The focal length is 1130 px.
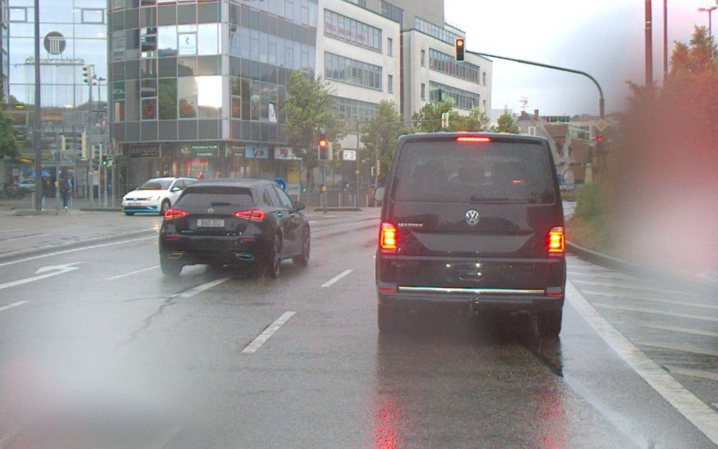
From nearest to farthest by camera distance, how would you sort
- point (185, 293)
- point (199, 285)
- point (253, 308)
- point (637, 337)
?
point (637, 337) → point (253, 308) → point (185, 293) → point (199, 285)

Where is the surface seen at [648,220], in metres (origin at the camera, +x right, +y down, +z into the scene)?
(5.74, -0.07, 22.48)

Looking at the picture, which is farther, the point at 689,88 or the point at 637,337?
the point at 689,88

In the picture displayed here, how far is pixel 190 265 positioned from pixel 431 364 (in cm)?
711

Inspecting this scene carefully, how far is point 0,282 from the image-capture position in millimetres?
16127

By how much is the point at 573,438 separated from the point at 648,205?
1286 centimetres

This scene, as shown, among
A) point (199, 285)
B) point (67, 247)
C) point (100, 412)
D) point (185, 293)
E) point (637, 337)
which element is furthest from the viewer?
point (67, 247)

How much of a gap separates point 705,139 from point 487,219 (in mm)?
8681

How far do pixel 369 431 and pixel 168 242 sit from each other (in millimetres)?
6756

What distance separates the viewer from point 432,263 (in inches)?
422

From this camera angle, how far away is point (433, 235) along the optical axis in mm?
10755

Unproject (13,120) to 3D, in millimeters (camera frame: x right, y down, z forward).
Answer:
(-21711, -6230, 71243)

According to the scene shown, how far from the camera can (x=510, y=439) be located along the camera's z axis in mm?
10514

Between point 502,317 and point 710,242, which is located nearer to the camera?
point 502,317

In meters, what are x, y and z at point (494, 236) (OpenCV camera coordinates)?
(1.27, 0.10, 10.66)

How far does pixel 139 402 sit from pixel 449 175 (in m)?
4.07

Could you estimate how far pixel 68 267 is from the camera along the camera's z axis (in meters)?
18.9

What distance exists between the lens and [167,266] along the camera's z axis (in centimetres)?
1679

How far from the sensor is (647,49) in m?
31.1

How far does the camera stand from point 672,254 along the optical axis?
19073 mm

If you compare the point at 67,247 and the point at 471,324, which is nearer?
the point at 471,324

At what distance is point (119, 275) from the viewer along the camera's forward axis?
1746 cm

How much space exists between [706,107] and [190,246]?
8.46 meters
